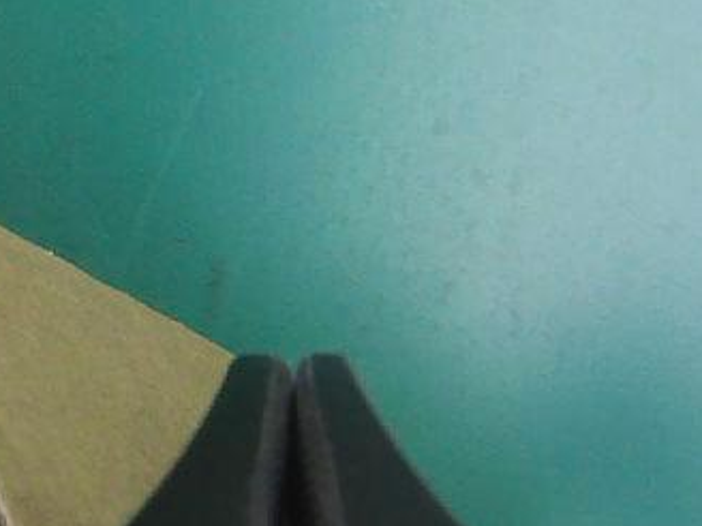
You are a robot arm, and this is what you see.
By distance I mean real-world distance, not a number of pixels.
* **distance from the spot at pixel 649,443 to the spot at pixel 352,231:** 9.6 cm
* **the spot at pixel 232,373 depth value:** 11.4 cm
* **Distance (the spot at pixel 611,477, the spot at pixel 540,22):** 12.4 cm
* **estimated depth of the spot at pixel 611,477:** 28.3 cm
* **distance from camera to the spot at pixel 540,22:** 30.0 cm
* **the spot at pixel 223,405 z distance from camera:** 10.5 cm
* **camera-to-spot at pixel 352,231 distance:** 30.8 cm
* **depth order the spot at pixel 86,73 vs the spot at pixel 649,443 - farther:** the spot at pixel 86,73
